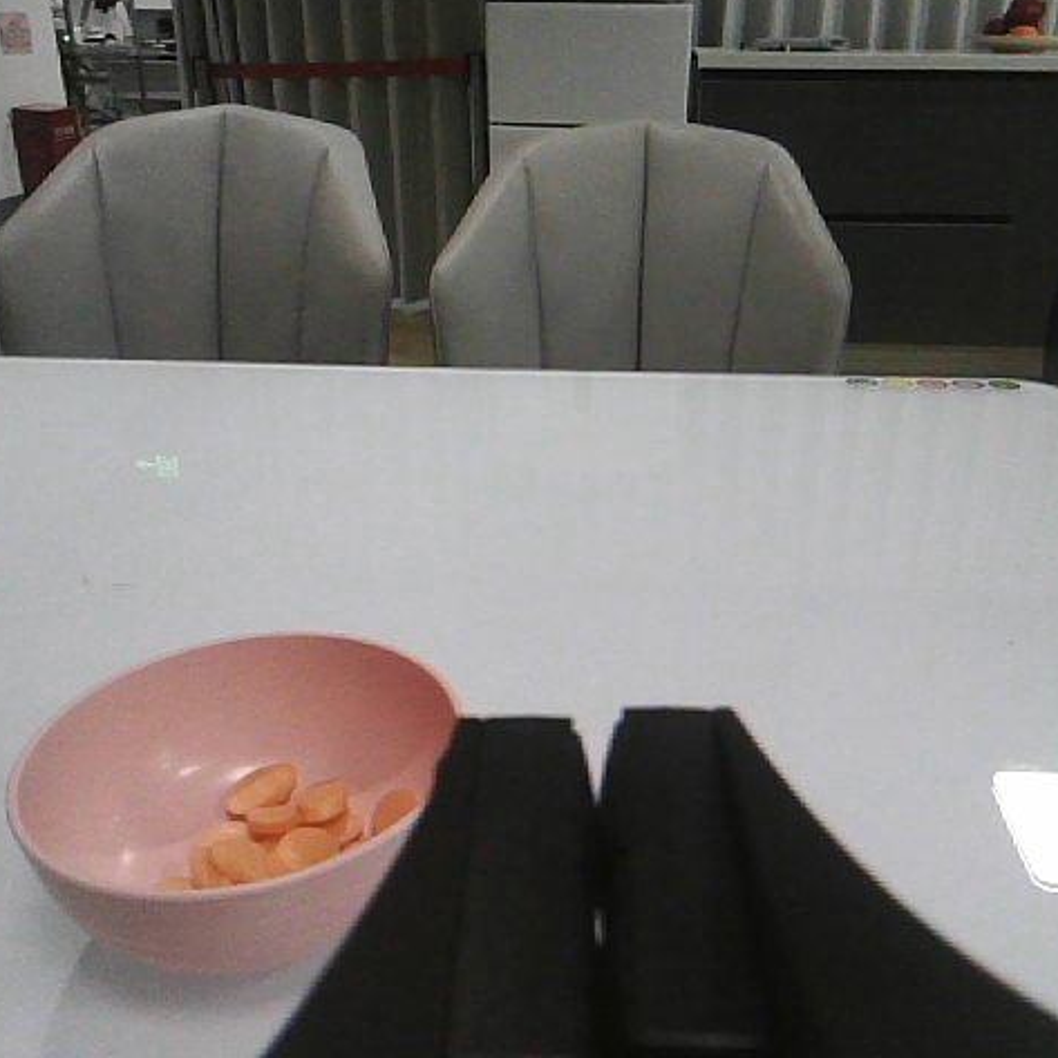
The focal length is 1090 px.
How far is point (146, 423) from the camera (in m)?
0.80
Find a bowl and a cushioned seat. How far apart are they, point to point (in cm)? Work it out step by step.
Bowl: pixel (117, 783), depth ≈ 37.3 cm
Cushioned seat: pixel (206, 231), depth ≈ 129.8 cm
Offset in the image plane ≈ 50.2 cm
Depth offset = 129.8 - 37.3 = 92.5 cm
Straight-line distance = sqrt(offset in the image plane^2 + depth offset^2) = sqrt(50.2^2 + 92.5^2) = 105.2 cm
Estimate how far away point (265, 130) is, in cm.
128.9
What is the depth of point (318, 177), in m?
1.26
